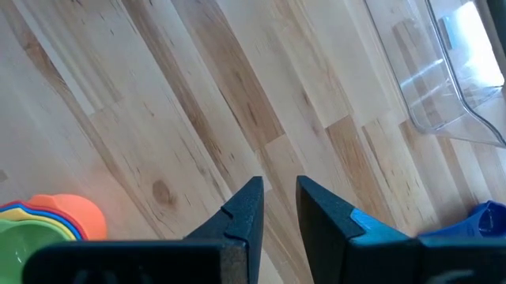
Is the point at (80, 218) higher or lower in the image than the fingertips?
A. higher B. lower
B. lower
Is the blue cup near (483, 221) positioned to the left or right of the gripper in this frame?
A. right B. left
A. right
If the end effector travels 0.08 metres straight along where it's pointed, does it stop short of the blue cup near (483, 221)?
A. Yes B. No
A. Yes
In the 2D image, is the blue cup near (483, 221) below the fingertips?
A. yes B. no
A. yes
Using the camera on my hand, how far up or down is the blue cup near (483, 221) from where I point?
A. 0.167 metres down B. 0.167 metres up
A. 0.167 metres down
